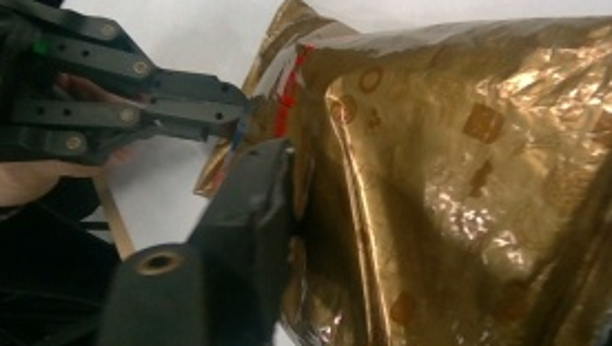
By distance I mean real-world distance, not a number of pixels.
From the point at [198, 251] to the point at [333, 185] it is 2.3 centimetres.
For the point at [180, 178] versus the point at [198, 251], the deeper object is the point at [180, 178].
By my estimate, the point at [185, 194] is 23.7 centimetres from the camera.
